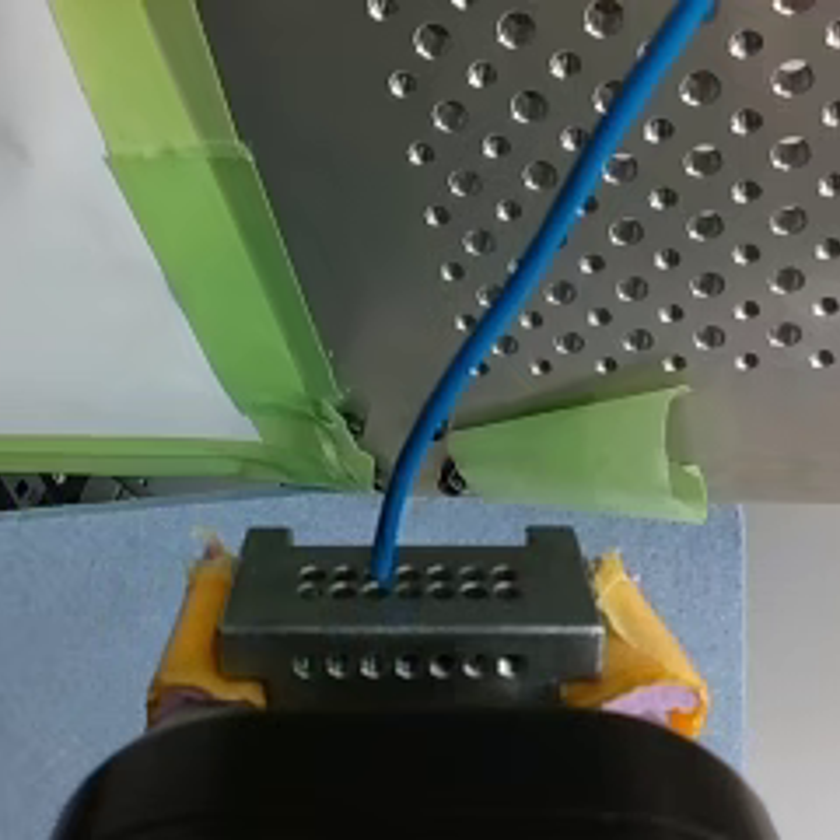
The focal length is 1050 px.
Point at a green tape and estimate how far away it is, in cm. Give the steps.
Location: (579, 456)
Edge pixels: (474, 491), (667, 457)
Size in the image = √((667 - 474)² + (491 - 457)²) = 196 px
Actual size ≈ 7.0 cm
Distance from the camera = focal length · actual size / size in the image = 1050 · 7.0 / 196 = 37.5 cm
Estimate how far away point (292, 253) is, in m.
0.318
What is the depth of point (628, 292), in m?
0.306
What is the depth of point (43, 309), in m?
0.366
